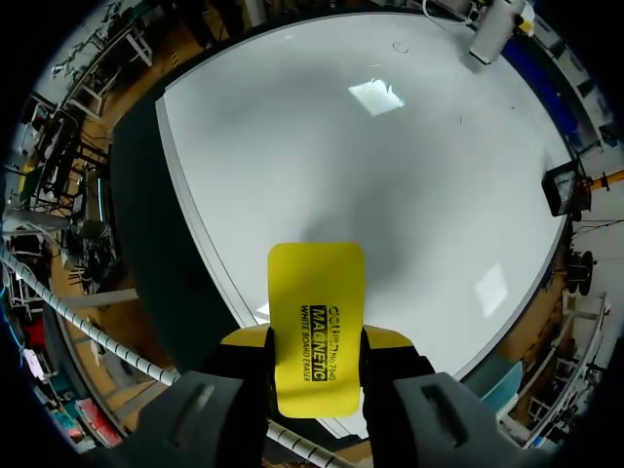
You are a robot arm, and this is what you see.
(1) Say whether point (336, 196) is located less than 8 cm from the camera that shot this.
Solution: no
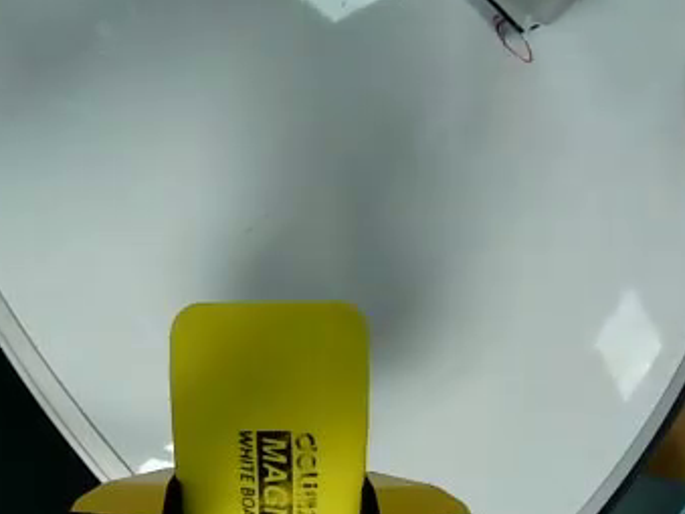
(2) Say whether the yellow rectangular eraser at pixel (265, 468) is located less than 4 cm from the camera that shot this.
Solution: no
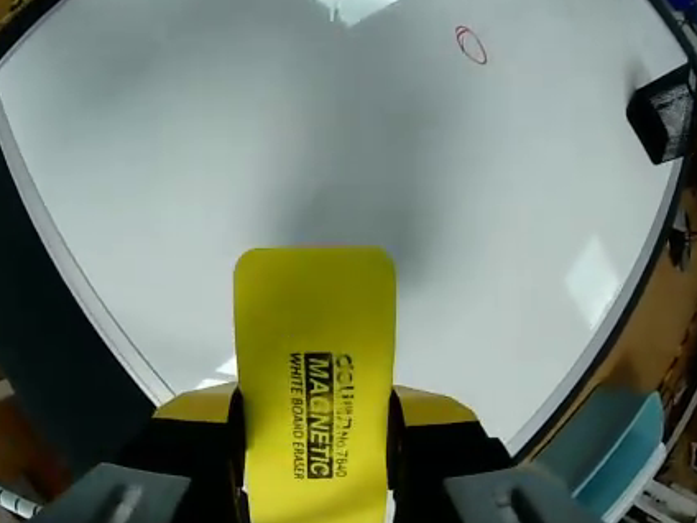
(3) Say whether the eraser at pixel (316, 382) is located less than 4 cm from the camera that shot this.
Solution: no
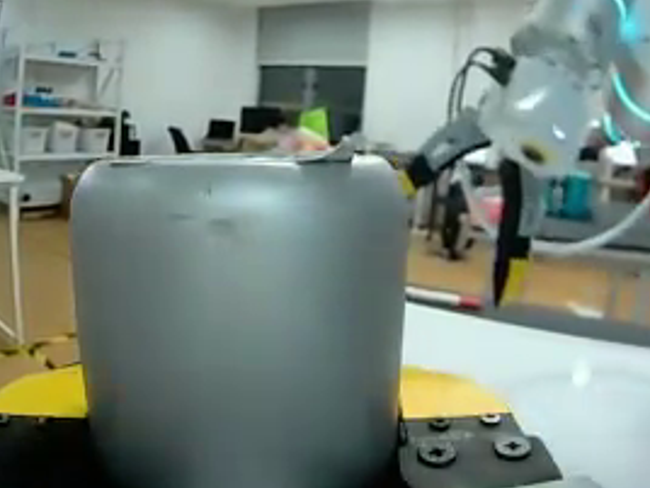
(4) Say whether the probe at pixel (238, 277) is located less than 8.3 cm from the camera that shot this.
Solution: yes
